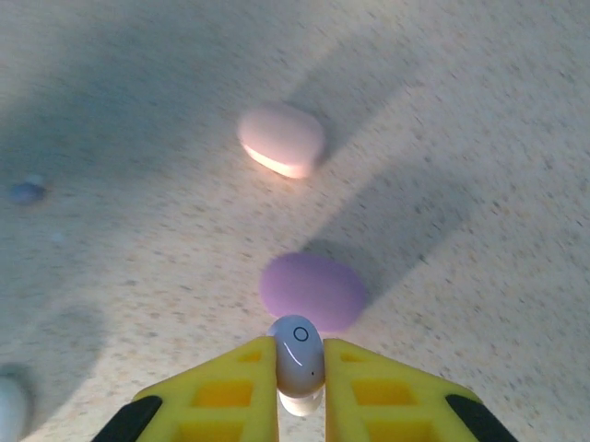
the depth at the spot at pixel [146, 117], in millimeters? About 284 millimeters
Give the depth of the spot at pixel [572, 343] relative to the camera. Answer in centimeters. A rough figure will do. About 20 centimeters
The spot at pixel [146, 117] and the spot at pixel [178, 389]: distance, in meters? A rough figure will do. About 0.26 meters
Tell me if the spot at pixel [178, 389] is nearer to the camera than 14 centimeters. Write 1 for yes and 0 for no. 1
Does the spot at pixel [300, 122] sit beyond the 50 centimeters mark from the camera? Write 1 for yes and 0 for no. 0
